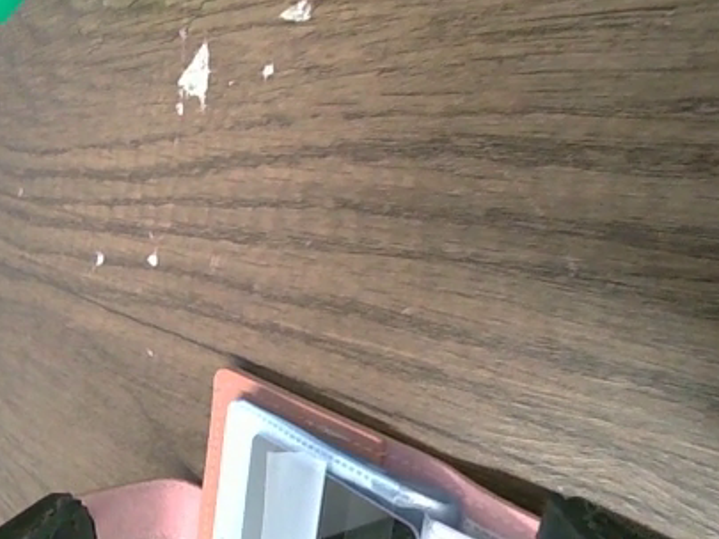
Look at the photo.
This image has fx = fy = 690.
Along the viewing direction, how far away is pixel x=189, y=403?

20.7 centimeters

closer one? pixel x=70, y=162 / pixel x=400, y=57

pixel x=400, y=57

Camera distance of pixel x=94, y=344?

24.2 centimeters

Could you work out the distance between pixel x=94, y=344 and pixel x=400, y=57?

15.5 centimeters

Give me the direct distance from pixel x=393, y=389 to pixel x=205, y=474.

7.1 centimeters

